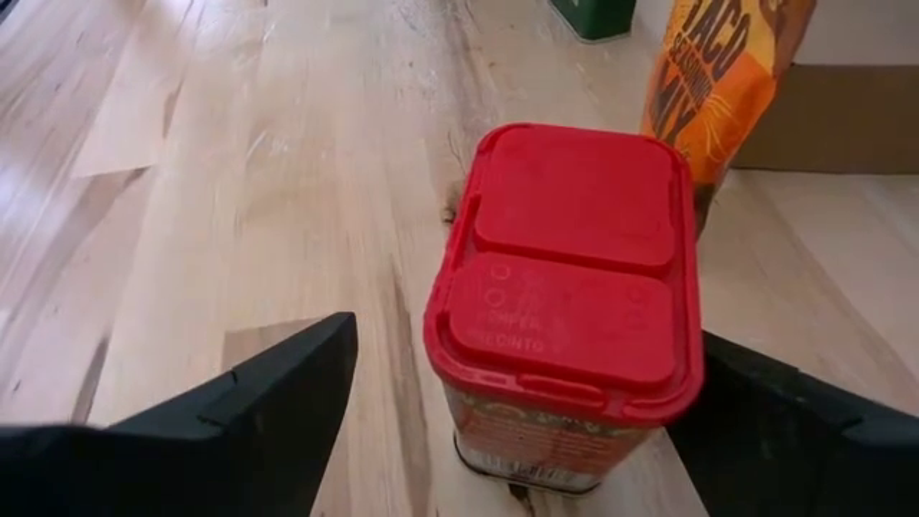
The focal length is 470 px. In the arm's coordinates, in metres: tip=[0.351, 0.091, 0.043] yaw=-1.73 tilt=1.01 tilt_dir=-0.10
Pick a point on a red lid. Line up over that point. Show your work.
Red lid: at (563, 332)
Spot straight below the gripper: (504, 339)
Error right in the image ≈ 0.009 m
Error up in the image ≈ -0.015 m
Image right, in the arm's axes = (cos(yaw), sin(yaw)) = (cos(-1.73), sin(-1.73)) = (-0.159, -0.987)
Image up, in the arm's axes = (-sin(yaw), cos(yaw)) = (0.987, -0.159)
Move = error right · image right + error up · image up = 0.009 · (-0.159, -0.987) + (-0.015) · (0.987, -0.159) = (-0.016, -0.006) m
Goal = tip + move = (0.351, 0.091) + (-0.016, -0.006) = (0.335, 0.085) m
Length of the move = √((-0.016)² + (-0.006)²) = 0.017 m
Lined up already (within 0.02 m)? 0.017 < 0.02, so yes
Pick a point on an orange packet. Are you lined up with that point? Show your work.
Orange packet: at (733, 38)
Spot straight below the gripper: (504, 339)
Error right in the image ≈ 0.063 m
Error up in the image ≈ 0.066 m
Image right, in the arm's axes = (cos(yaw), sin(yaw)) = (cos(-1.73), sin(-1.73)) = (-0.159, -0.987)
Image up, in the arm's axes = (-sin(yaw), cos(yaw)) = (0.987, -0.159)
Move = error right · image right + error up · image up = 0.063 · (-0.159, -0.987) + 0.066 · (0.987, -0.159) = (0.055, -0.073) m
Goal = tip + move = (0.351, 0.091) + (0.055, -0.073) = (0.406, 0.018) m
Length of the move = √(0.055² + (-0.073)²) = 0.091 m
Lined up (within 0.02 m)? 0.091 ≥ 0.02, so no
